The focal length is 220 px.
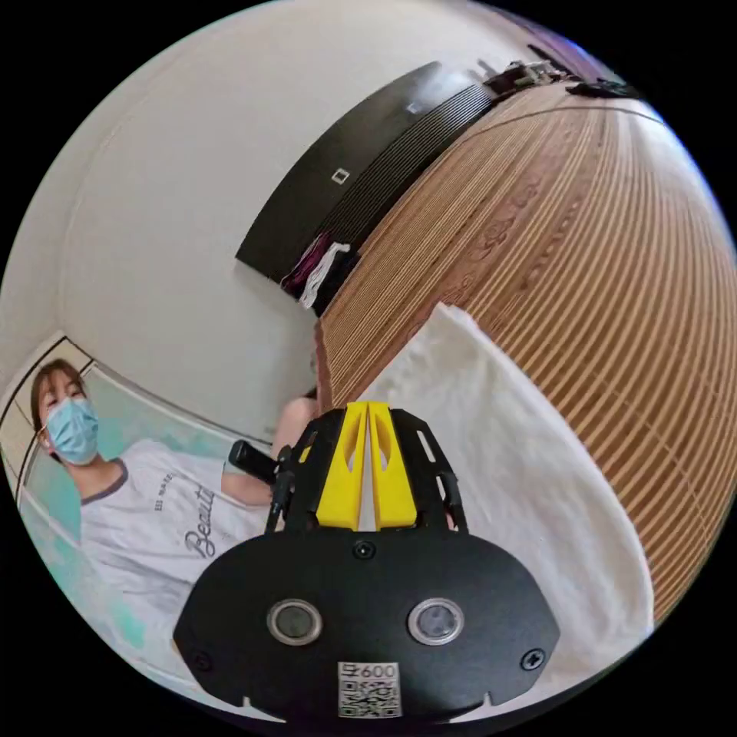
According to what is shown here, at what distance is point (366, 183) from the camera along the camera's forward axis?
3.588 ft

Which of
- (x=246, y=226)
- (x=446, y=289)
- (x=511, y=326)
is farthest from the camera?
(x=246, y=226)

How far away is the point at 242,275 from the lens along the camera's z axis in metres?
1.344

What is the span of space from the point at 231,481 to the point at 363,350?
486mm

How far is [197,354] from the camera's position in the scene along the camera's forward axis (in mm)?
1480

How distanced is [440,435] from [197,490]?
565 mm

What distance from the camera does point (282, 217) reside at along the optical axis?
44.82 inches

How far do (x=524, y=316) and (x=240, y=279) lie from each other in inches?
69.14

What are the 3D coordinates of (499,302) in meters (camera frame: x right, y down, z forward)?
(0.179, -0.107, 0.257)

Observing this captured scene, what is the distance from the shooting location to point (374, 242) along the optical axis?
912mm

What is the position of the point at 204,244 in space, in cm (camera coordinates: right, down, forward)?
(-124.8, -102.0, 115.6)

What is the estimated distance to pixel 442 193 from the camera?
0.568 meters

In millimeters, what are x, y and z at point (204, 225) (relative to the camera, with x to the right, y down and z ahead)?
(-1252, -1168, 1094)

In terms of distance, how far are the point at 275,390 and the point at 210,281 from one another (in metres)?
1.060

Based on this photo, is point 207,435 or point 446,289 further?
point 207,435

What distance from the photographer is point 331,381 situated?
0.571 meters

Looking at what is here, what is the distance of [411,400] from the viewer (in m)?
0.285

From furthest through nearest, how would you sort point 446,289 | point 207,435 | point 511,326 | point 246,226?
point 207,435 > point 246,226 > point 446,289 > point 511,326

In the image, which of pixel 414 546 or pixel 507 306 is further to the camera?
pixel 507 306

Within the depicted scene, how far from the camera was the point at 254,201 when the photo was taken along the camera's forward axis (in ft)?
3.630

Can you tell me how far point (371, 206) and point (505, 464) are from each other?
5.196 feet

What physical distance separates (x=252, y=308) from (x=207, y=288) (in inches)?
16.31

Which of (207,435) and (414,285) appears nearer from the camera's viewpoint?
(414,285)
